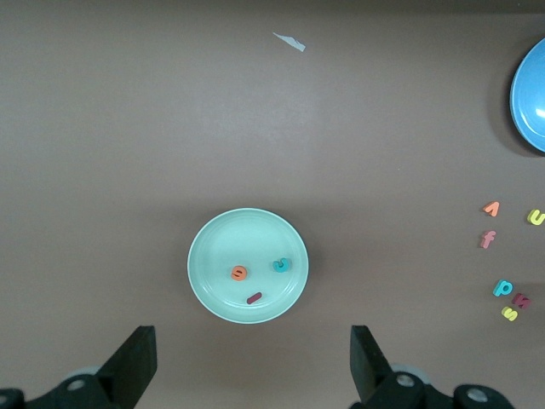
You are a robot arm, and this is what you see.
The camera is 54.3 centimetres above the work surface.
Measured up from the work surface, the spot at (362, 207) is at 0.0 centimetres.
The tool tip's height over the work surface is 39.0 centimetres.
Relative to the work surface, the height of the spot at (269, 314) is 2.2 centimetres.
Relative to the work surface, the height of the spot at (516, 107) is 2.0 centimetres.
